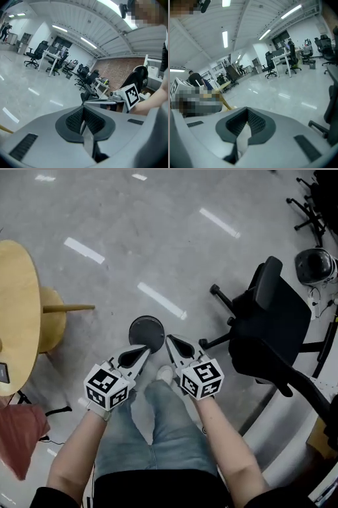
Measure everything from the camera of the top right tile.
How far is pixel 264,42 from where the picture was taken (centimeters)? 333.4 cm
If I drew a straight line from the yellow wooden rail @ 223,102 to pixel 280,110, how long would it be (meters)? 0.829 m
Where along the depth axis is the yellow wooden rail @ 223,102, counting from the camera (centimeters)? 50.4 cm
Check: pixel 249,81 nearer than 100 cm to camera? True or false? false
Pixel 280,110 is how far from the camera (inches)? 27.3 in
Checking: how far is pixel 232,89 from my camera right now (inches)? 120.8 in
